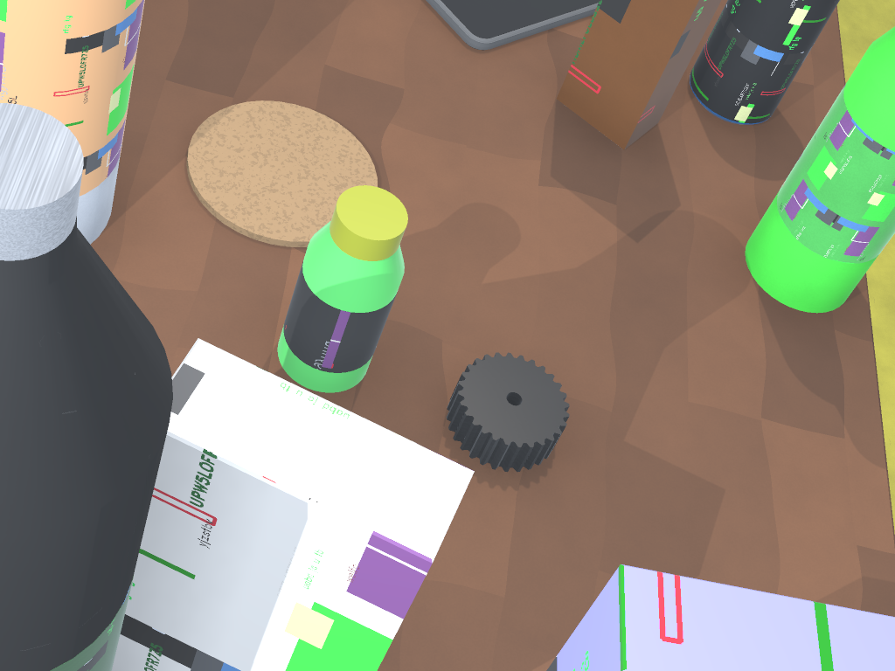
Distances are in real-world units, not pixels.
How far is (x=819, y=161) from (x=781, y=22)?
0.110 metres

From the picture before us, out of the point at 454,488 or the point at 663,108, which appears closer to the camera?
the point at 454,488

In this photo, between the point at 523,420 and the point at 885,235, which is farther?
the point at 885,235

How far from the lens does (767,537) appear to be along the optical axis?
2.351 ft

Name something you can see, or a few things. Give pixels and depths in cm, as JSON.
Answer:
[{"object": "gear", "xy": [507, 411], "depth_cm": 69.5}, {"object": "bottle", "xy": [344, 291], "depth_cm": 64.8}]

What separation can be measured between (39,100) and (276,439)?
0.227 meters

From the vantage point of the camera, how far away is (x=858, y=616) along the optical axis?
1.591 ft

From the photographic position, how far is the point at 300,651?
516mm

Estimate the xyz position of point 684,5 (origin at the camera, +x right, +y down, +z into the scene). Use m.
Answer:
(0.118, -0.164, 0.782)

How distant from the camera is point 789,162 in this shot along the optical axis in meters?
0.888

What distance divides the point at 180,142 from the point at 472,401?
0.666 feet

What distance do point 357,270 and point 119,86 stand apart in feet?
0.407

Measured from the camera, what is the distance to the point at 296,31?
2.769 ft

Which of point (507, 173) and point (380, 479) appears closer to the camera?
point (380, 479)

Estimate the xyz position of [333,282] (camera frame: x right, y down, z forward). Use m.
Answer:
(-0.047, -0.022, 0.648)

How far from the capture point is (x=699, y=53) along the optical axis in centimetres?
92.8

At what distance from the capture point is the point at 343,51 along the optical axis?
0.845 m

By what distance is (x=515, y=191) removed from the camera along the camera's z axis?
813 millimetres
